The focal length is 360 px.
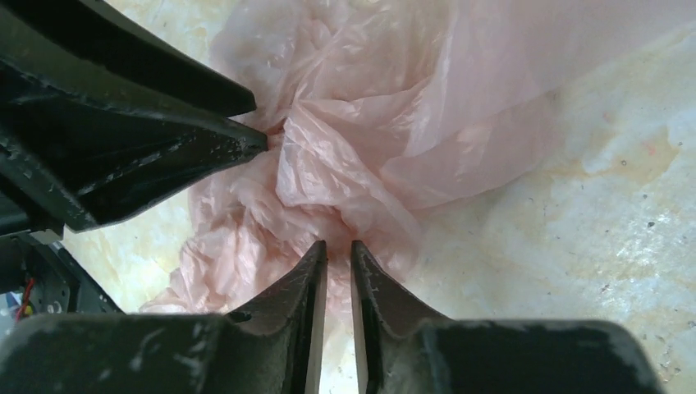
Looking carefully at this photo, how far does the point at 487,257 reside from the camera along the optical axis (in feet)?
0.516

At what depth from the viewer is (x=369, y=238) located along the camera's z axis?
0.159 m

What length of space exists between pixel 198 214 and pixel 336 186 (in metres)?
0.106

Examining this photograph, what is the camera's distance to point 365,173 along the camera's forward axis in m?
0.149

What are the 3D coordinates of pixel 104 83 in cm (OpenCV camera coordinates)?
(-7.9, -3.7, 11.3)

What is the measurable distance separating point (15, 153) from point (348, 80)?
0.125m

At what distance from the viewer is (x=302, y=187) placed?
159 mm

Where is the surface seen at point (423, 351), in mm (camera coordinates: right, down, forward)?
(8, 15, 36)

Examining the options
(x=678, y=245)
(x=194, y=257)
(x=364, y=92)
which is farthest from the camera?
(x=194, y=257)

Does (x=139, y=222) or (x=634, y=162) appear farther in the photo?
(x=139, y=222)

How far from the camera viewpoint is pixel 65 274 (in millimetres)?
347

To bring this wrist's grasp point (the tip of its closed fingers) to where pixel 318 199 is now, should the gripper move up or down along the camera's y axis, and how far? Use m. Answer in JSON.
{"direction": "up", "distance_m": 0.020}

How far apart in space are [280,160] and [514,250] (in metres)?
0.112

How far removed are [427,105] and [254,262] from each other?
4.22 inches

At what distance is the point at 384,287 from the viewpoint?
0.095 meters

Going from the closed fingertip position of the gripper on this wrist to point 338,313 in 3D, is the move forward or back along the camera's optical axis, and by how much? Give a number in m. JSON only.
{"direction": "forward", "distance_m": 0.040}

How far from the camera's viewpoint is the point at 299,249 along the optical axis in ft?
0.547

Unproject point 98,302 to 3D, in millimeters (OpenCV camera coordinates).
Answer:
(-237, 98, 332)

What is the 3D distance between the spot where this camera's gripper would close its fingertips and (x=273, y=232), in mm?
37

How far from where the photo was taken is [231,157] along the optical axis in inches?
6.50

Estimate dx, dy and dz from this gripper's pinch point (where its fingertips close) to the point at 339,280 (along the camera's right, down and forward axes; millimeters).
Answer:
(0, 17, 17)

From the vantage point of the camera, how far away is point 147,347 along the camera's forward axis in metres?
0.031

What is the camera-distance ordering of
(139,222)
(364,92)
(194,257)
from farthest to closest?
(139,222)
(194,257)
(364,92)

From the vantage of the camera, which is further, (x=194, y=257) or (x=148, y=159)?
(x=194, y=257)

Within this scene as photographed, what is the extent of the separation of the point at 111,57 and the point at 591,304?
0.217 m

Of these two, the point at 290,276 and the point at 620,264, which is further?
the point at 620,264

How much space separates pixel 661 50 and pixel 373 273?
12.5 cm
